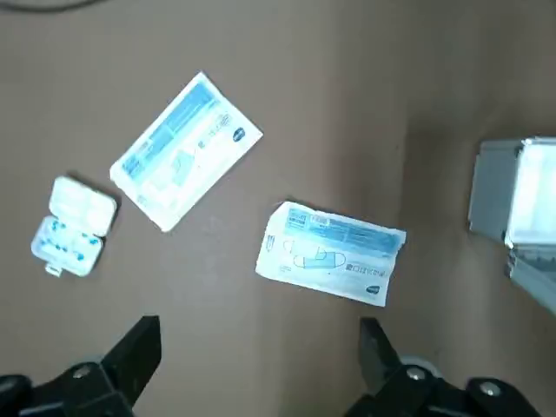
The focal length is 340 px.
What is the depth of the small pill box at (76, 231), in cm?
59.5
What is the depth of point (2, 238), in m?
0.62
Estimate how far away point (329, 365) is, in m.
0.65
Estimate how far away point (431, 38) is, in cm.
55.3
